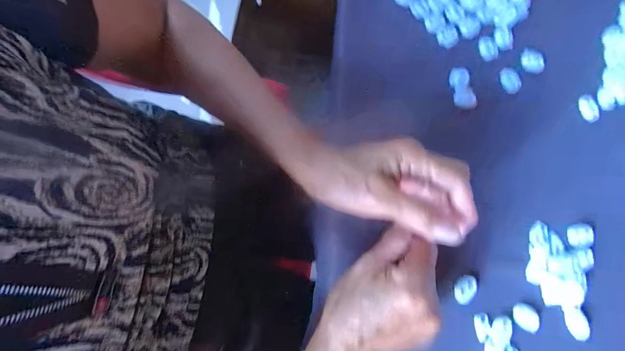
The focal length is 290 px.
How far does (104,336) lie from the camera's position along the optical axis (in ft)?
0.643

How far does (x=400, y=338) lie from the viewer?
8.33 inches

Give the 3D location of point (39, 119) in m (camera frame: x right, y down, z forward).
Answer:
(-0.154, -0.032, 0.165)

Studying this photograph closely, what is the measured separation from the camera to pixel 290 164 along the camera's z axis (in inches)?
9.06

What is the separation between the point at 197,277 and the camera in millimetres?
254

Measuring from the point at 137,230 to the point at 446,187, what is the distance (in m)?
0.219

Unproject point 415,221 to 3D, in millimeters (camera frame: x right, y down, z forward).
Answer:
(69, 30, 195)

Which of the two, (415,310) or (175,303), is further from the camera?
(175,303)

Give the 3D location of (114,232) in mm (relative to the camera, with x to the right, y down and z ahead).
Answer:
(-129, 38, 191)

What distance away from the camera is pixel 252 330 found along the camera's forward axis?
36.8 centimetres

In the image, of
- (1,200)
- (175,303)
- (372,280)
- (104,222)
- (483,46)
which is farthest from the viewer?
(483,46)

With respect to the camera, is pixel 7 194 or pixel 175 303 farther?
pixel 175 303

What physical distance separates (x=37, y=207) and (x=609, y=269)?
533 mm

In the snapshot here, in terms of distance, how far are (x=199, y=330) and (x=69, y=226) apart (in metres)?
0.244

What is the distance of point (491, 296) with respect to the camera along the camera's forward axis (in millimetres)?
272

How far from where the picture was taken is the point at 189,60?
25.5 centimetres

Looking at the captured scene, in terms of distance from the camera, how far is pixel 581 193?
1.159ft

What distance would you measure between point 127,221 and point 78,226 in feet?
0.093

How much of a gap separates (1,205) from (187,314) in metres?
0.160

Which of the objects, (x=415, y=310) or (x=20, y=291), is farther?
(x=415, y=310)

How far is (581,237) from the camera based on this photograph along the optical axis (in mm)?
280

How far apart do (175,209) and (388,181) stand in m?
0.179

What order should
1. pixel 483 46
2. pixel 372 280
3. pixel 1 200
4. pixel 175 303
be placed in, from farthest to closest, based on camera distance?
1. pixel 483 46
2. pixel 175 303
3. pixel 372 280
4. pixel 1 200
